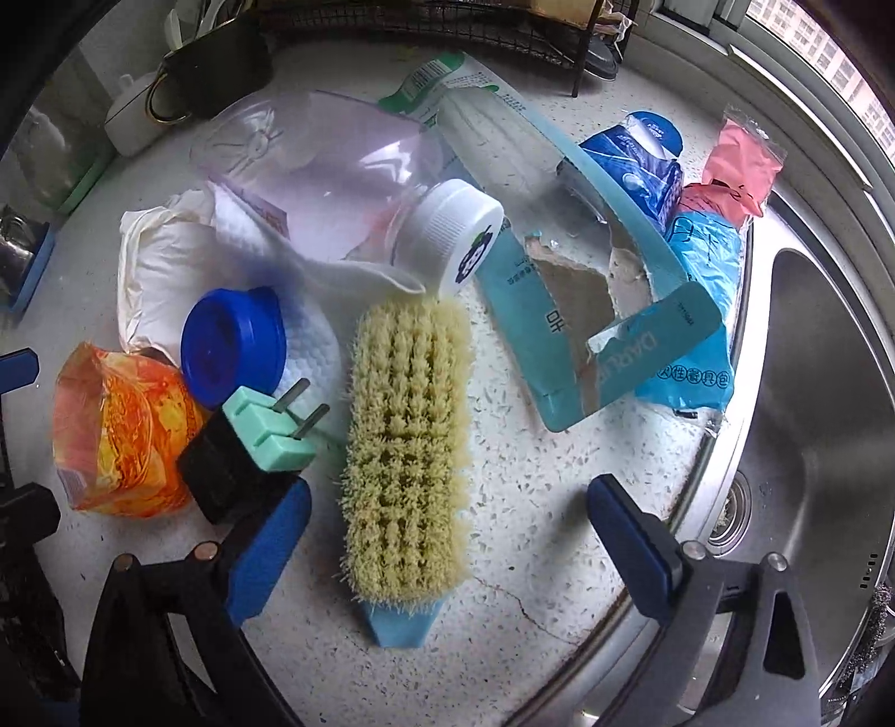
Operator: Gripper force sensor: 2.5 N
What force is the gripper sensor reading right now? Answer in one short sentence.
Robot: The gripper force sensor reads 2.5 N.
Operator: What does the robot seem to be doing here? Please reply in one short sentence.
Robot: It seems to be reaching to pick up something from a cluttered counter.
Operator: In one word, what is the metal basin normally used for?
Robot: Washing
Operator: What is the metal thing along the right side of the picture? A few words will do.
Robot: A stainless steel sink
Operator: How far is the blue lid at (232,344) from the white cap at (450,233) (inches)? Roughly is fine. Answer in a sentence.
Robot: The actual distance between the blue lid at (232,344) and the white cap at (450,233) is close to 3 inches.
